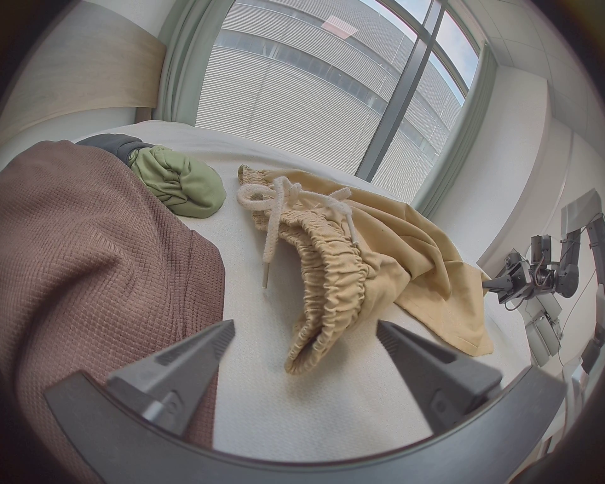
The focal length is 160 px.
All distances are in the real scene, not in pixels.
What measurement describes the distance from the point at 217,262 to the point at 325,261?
0.086 metres

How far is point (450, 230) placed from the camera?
1451mm

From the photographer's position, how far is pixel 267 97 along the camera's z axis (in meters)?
0.827

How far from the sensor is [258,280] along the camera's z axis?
12.3 centimetres

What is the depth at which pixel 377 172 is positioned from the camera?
51.10 inches

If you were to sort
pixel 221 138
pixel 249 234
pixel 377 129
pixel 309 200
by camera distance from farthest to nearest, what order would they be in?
pixel 377 129 > pixel 221 138 > pixel 249 234 > pixel 309 200

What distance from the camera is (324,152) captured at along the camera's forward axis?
117.3cm

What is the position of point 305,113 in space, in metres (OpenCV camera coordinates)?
(0.025, -0.895, 0.956)

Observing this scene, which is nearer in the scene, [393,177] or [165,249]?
[165,249]

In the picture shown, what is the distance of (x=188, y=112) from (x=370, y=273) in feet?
3.904

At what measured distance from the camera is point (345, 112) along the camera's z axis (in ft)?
3.298

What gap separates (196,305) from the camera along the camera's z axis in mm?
80

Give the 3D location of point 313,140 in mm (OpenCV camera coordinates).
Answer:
(86, -754, 1093)

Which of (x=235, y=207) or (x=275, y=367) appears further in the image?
(x=235, y=207)

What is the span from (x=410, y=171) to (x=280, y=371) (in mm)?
1872

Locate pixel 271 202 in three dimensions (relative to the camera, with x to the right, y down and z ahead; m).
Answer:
(-0.021, -0.028, 0.113)

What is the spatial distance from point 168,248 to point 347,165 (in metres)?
1.450

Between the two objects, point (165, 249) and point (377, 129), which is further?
point (377, 129)

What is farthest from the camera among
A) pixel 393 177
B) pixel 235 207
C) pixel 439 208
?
pixel 439 208

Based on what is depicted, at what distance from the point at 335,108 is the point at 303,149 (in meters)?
0.399

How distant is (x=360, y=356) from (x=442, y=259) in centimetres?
17.4

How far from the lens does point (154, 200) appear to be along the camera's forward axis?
0.366 ft

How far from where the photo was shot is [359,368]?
89mm
